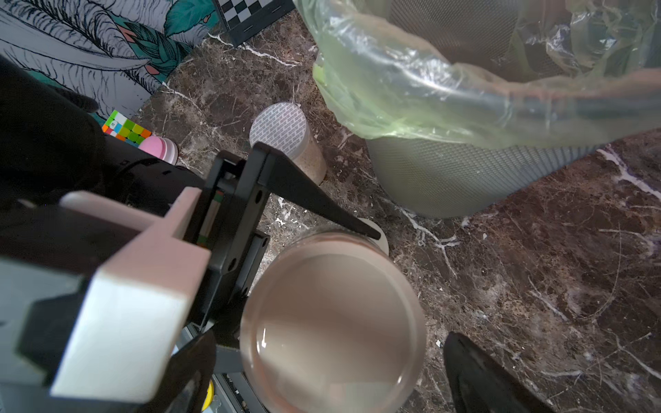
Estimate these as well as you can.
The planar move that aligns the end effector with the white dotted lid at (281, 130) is 6.5 centimetres to the left and 4.1 centimetres up.
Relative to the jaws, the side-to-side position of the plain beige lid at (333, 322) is 0.2 centimetres to the right.
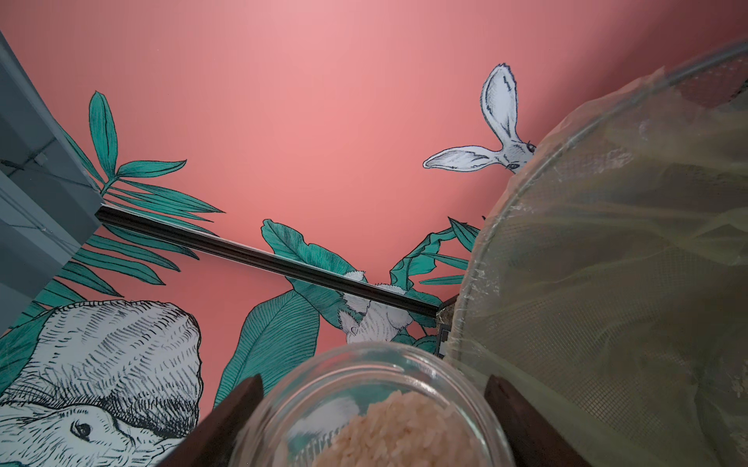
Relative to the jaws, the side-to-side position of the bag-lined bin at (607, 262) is 18.6 centimetres to the right.
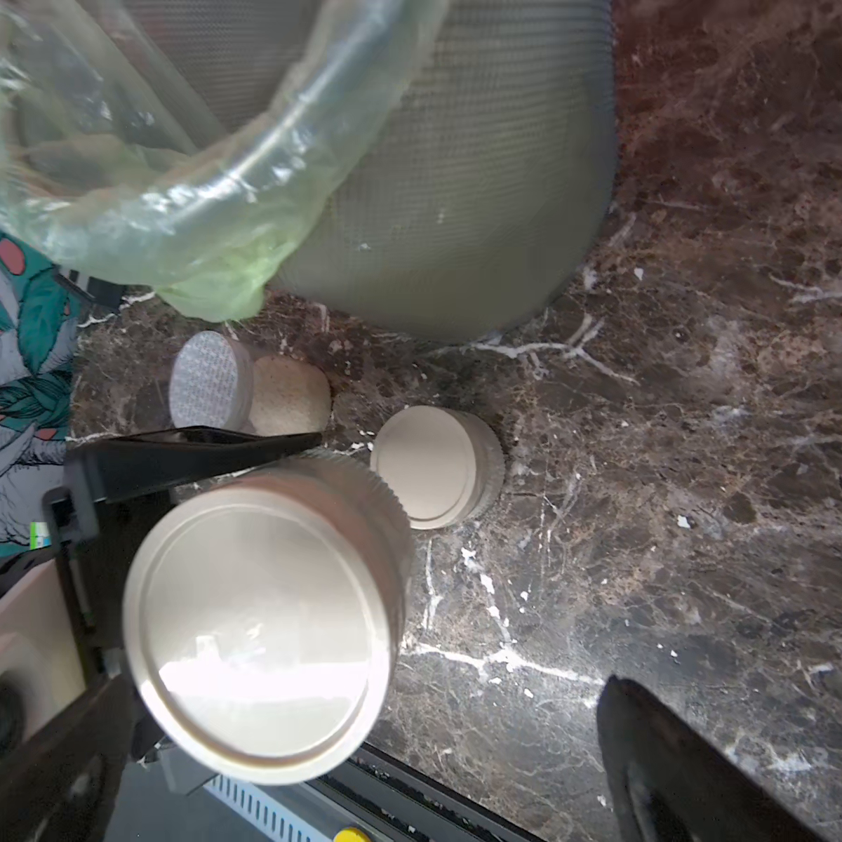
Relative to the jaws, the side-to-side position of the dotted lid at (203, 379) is 12.6 centimetres to the left.
